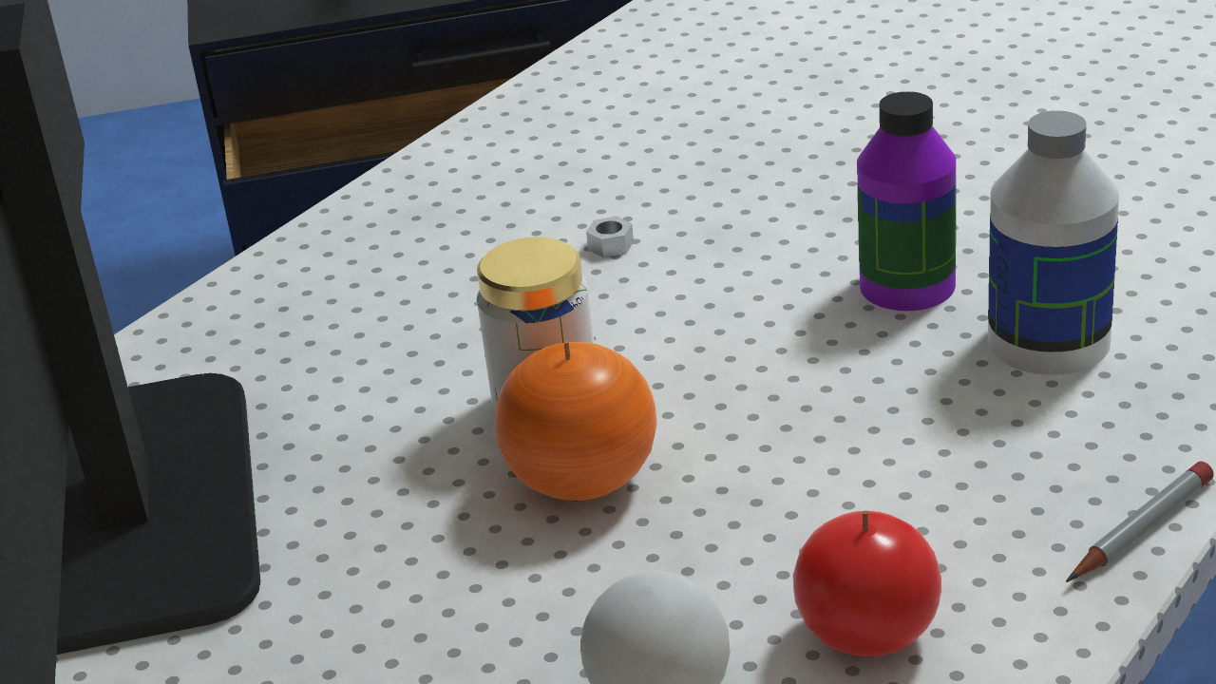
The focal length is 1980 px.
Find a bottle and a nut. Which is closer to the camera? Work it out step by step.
Bottle: at (906, 208), depth: about 112.1 cm
Nut: at (610, 237), depth: about 123.5 cm
Compare the depths: 112.1 < 123.5
Closer: bottle
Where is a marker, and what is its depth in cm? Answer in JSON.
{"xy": [1144, 519], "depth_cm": 96.4}
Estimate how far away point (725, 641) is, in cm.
87.2
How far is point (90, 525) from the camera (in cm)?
103.7
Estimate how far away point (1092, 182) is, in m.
1.045
